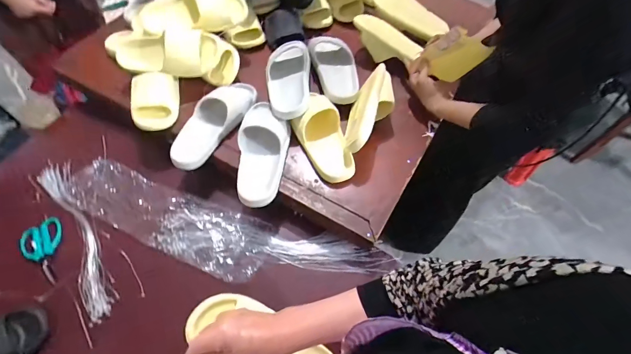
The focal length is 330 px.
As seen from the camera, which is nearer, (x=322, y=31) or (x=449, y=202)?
(x=322, y=31)

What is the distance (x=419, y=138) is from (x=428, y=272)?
1.553 feet

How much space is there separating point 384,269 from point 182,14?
0.758 metres

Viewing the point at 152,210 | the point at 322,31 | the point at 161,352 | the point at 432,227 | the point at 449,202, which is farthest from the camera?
the point at 432,227

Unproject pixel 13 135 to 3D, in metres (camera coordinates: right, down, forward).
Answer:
(-1.234, -0.171, 1.338)

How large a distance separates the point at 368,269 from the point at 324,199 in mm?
169

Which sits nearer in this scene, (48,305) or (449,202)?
(48,305)

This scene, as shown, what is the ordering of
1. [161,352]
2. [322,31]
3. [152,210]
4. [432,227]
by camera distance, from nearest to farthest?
1. [161,352]
2. [152,210]
3. [322,31]
4. [432,227]

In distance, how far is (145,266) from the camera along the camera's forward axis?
683 mm

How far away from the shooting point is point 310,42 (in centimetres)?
88.1

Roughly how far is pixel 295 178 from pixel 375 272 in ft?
0.857

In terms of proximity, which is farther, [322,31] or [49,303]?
[322,31]

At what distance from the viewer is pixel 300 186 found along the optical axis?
27.53 inches

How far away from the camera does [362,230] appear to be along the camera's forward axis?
2.103 ft

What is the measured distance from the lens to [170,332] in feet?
2.046

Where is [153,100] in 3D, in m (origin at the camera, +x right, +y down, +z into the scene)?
(-0.381, -0.181, 0.768)

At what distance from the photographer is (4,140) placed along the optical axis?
128.8 centimetres

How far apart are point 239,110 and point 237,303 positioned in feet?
1.455

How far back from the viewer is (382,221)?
65.6 centimetres

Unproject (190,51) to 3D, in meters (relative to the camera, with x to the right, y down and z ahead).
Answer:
(-0.291, -0.292, 0.762)

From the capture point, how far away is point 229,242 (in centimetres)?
69.6

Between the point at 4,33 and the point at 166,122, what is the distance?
917mm

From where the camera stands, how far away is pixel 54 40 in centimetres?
120.1
